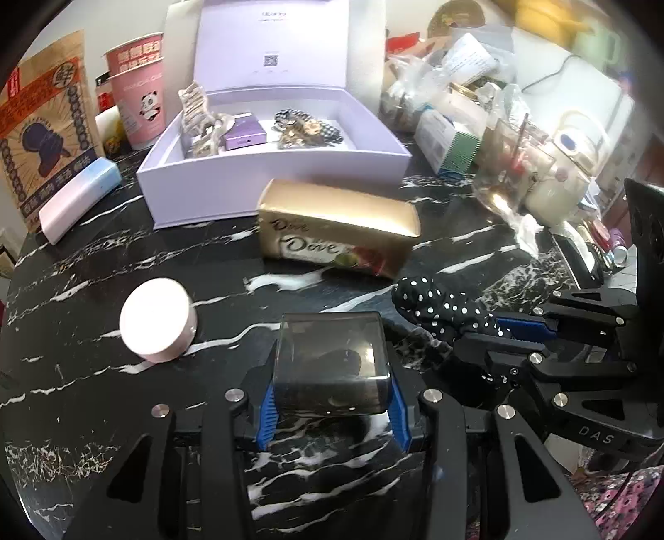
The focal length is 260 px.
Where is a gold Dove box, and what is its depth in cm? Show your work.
Location: (336, 233)
Edge pixels: (258, 214), (415, 242)
Size in the image = √((415 − 258)² + (242 − 214)²) = 159 px
Actual size ≈ 9.9 cm
Depth = focal length × actual size ÷ size in the image = 260 × 9.9 ÷ 159 = 16.2 cm
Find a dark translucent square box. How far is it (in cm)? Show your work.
Location: (332, 366)
Edge pixels: (273, 366), (388, 362)
Size in the image = √((388 − 273)² + (366 − 362)²) = 115 px
Actual size ≈ 4.4 cm
Depth = focal length × actual size ÷ size in the image = 260 × 4.4 ÷ 115 = 9.9 cm
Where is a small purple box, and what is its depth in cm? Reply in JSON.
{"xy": [245, 135], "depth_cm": 25.7}
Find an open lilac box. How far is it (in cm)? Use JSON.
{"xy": [274, 166], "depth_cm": 17.3}
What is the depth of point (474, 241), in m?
0.23
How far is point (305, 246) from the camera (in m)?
0.17
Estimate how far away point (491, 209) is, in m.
0.27
